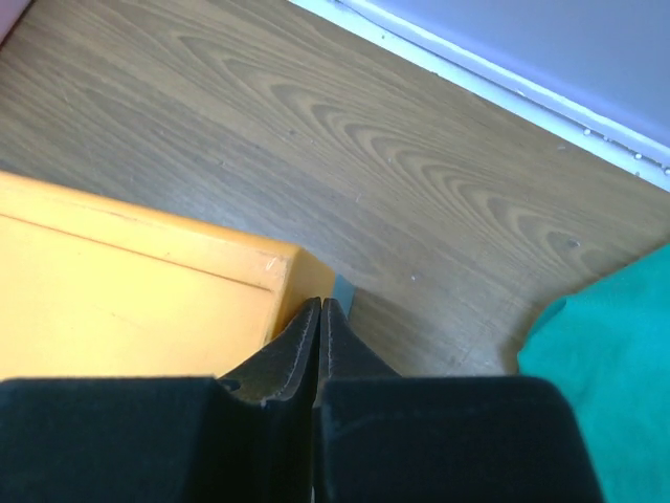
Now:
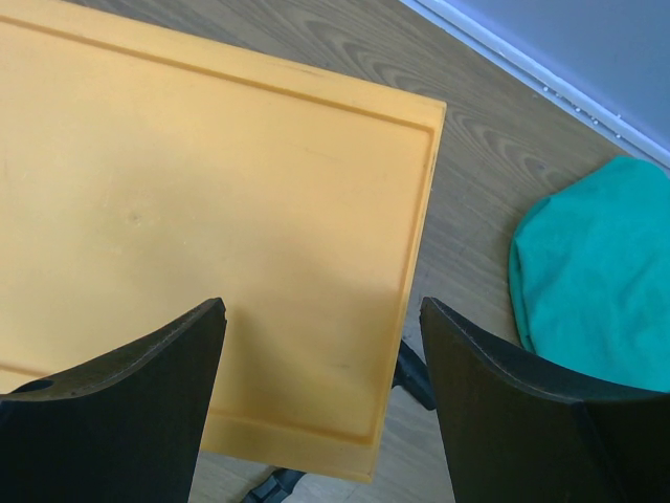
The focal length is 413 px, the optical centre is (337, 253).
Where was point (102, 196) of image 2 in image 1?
out of view
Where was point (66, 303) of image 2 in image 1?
out of view
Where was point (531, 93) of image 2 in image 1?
[557, 144]
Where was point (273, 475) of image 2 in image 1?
out of view
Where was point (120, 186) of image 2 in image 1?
out of view
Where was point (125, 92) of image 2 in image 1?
out of view
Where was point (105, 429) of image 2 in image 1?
on the gripper
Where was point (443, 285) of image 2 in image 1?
hidden
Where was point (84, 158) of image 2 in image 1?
out of view
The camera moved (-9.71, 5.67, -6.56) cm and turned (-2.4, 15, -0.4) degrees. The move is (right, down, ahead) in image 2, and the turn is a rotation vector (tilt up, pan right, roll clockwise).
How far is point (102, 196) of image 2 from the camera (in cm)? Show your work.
Match in image 1: out of view, so can't triangulate
Depth ≈ 16.4 cm
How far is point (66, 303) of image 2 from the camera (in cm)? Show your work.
Match in image 1: out of view, so can't triangulate
Depth ≈ 15.8 cm
